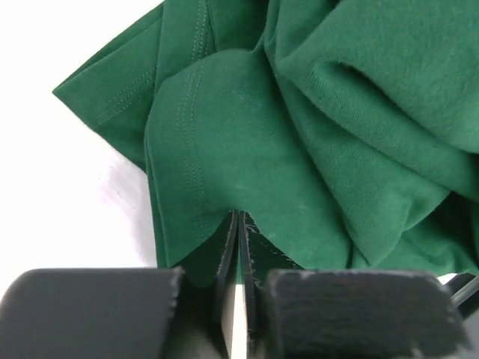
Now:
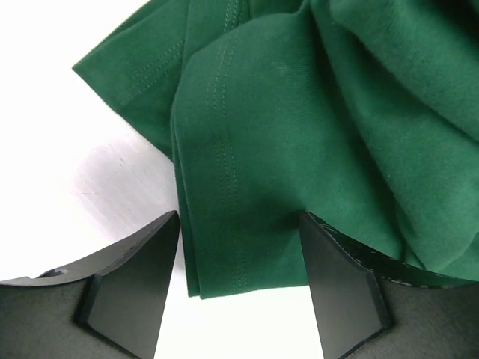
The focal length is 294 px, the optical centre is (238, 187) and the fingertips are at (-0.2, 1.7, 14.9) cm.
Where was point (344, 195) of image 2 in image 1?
[300, 201]
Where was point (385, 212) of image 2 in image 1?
[335, 217]
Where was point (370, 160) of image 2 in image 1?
[319, 173]
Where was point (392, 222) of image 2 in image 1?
[340, 223]
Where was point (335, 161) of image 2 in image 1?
[291, 173]
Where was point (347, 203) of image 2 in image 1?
[302, 208]
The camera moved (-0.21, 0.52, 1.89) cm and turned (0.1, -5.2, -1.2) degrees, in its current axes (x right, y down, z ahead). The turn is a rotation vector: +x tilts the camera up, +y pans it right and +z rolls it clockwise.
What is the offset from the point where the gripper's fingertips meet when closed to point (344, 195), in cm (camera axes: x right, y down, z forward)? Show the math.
Same point in image 1: (300, 201)
Lens distortion: small
With the camera's turn undone = (300, 201) rotated by (-0.1, 5.2, 1.2) degrees = (328, 203)
Parallax in x = 328 - 344 = -16 px
Pixels from centre = 328 - 238 = 90 px
Depth = (focal length * move right - pixels from centre * move ahead) / parallax = (294 * (-0.21) - 90 * 1.89) / (-16) = (-61.74 - 170.1) / (-16) = -231.84 / (-16) = 14.5 cm
Right of the camera = (x - centre x) * depth / focal length = (344 - 238) * 14.5 / 294 = 5.2 cm
Down from the camera = (y - centre y) * depth / focal length = (195 - 187) * 14.5 / 294 = 0.4 cm
Offset = (right, down, depth) - fingertips = (5.2, 0.4, 14.5) - (-0.2, 1.7, 14.9) = (5.4, -1.3, -0.4) cm
If I closed now, would that point be between the fingertips? no
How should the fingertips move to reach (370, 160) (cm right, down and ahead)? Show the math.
Same point in image 1: (319, 173)
Lens distortion: small
With the camera's turn undone = (319, 173) rotated by (-0.1, 5.2, 1.2) degrees = (349, 175)
Parallax in x = 349 - 370 = -21 px
Pixels from centre = 349 - 238 = 111 px
Depth = (focal length * move right - pixels from centre * move ahead) / parallax = (294 * (-0.21) - 111 * 1.89) / (-21) = (-61.74 - 209.79) / (-21) = -271.53 / (-21) = 12.9 cm
Right of the camera = (x - centre x) * depth / focal length = (370 - 238) * 12.9 / 294 = 5.8 cm
Down from the camera = (y - centre y) * depth / focal length = (160 - 187) * 12.9 / 294 = -1.2 cm
Offset = (right, down, depth) - fingertips = (5.8, -1.2, 12.9) - (-0.2, 1.7, 14.9) = (6.0, -2.9, -2.0) cm
If I closed now, would that point be between the fingertips? no
